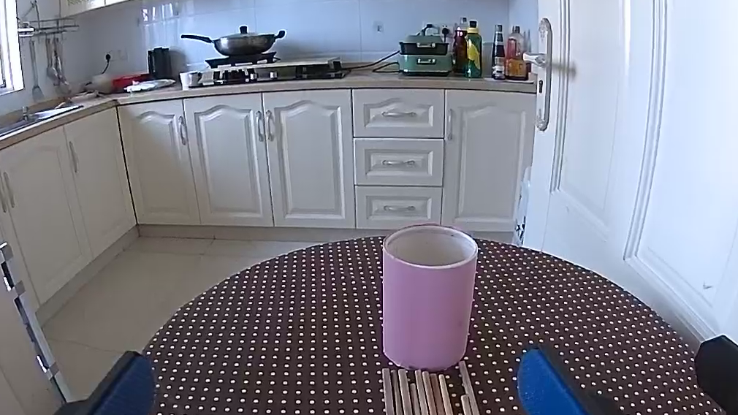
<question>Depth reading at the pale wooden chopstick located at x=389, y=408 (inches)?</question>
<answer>13.4</answer>
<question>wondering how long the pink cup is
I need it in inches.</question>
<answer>5.1</answer>
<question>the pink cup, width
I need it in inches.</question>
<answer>3.0</answer>
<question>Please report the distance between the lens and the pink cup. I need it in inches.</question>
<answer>14.7</answer>
